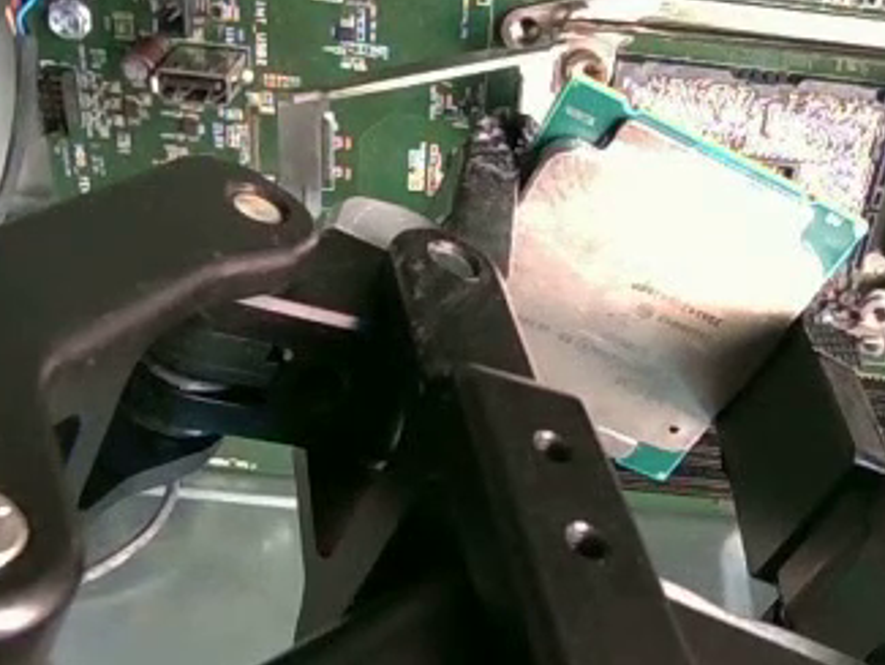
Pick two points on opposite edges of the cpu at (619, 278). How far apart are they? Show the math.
Physical span ≈ 4.0 cm
Endpoints: (513, 223), (764, 353)
Apparent span = sqrt((764 - 513)^2 + (353 - 223)^2) = 283 px
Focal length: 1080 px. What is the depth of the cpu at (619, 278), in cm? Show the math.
Distance from the camera = focal length * physical span / apparent span = 1080 * 4.0 / 283 = 15.3 cm
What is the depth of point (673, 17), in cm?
20.3
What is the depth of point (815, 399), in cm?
13.4
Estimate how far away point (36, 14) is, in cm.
20.6
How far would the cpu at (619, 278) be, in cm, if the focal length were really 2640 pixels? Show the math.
Distance from the camera = focal length * physical span / apparent span = 2640 * 4.0 / 283 = 37.3 cm
